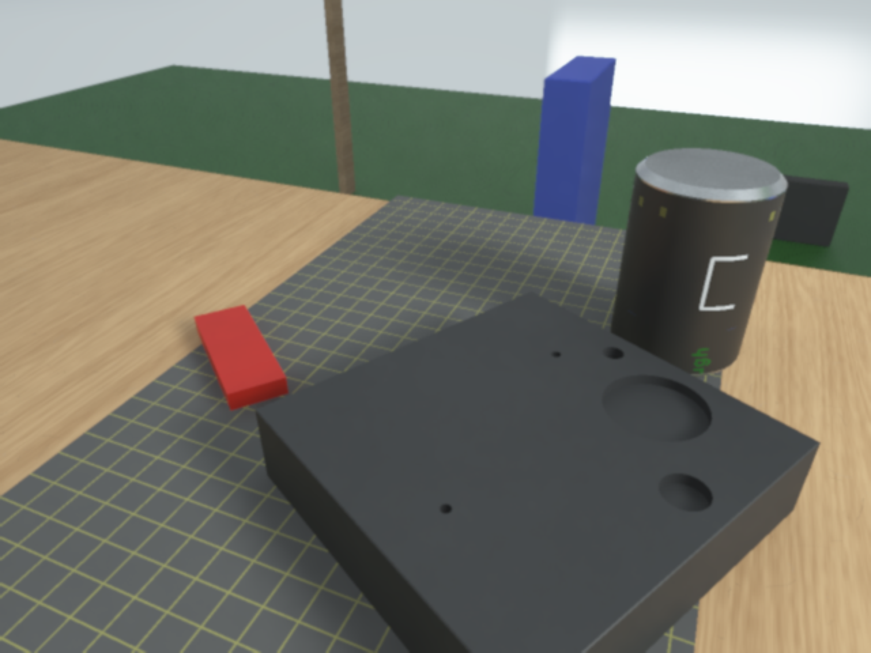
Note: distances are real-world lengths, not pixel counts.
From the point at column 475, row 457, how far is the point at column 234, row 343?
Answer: around 18.5 cm
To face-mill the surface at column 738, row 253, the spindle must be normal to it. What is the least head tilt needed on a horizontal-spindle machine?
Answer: around 0°
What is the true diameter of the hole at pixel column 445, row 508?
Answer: around 0.5 cm
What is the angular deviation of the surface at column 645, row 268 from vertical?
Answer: around 0°
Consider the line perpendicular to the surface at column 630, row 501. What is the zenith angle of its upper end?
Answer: around 0°
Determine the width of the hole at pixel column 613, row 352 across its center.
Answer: around 1.1 cm
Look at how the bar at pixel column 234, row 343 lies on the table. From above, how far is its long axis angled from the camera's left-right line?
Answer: around 62°
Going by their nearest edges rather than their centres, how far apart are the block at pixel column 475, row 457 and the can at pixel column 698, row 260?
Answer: around 3.4 cm
